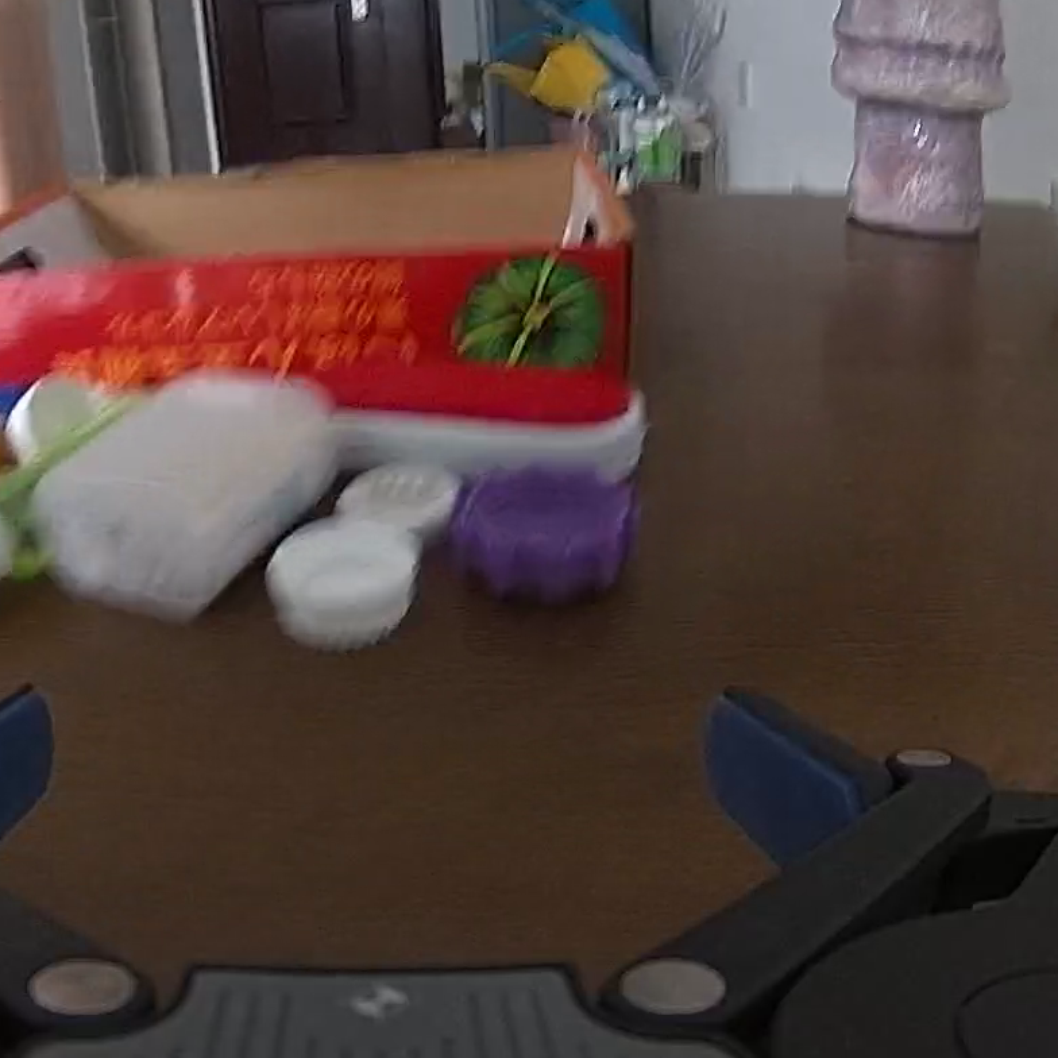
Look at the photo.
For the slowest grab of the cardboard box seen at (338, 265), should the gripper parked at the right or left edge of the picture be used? right
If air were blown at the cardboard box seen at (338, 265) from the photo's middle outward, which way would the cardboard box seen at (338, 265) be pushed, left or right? left
